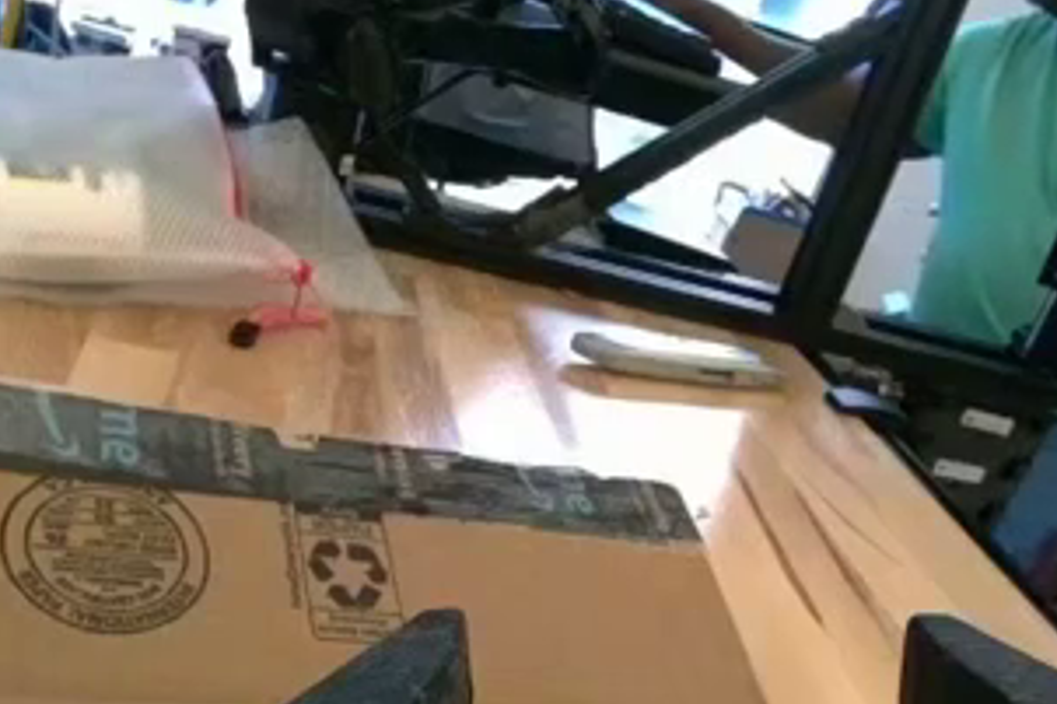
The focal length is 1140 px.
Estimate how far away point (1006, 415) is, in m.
0.899
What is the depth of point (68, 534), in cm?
29.2
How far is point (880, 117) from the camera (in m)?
0.788
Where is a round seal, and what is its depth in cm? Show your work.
Pixel: (103, 548)
Opposite edges: (2, 547), (204, 569)
Size in the image = √((204 − 2)² + (569 − 547)²) = 203 px
Real size ≈ 5.0 cm
Distance from the camera = focal length × real size / size in the image = 1140 × 5.0 / 203 = 28.1 cm
